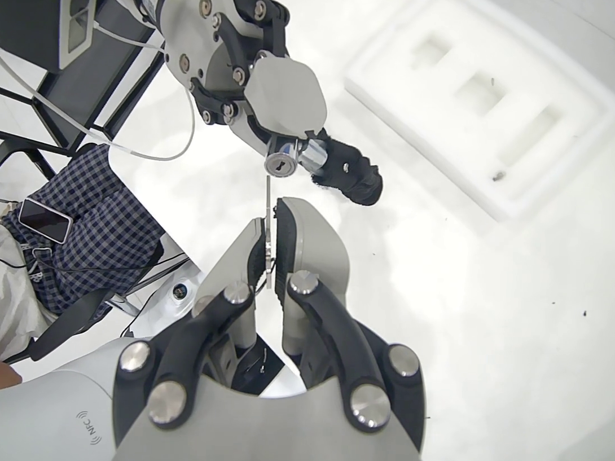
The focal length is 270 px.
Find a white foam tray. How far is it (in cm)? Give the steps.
Position in the image: (481, 95)
Edge pixels: (427, 158), (536, 33)
Apparent size = √((536 - 427)² + (158 - 33)²) = 166 px
Physical size ≈ 21.5 cm
Depth = focal length · physical size / apparent size = 270 · 21.5 / 166 = 35.0 cm
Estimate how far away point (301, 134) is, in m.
0.15
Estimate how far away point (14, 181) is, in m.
1.73
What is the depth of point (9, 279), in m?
0.61
